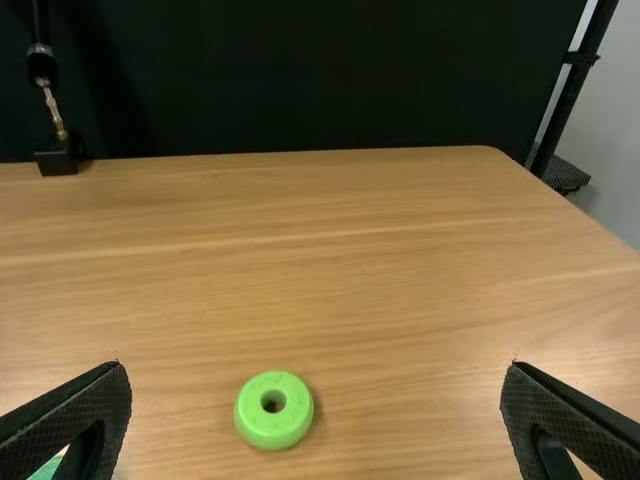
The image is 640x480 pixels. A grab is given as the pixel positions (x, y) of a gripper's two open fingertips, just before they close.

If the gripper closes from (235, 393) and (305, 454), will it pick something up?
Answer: Yes

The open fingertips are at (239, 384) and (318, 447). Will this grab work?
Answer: Yes

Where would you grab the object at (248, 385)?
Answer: [[219, 420], [328, 411]]

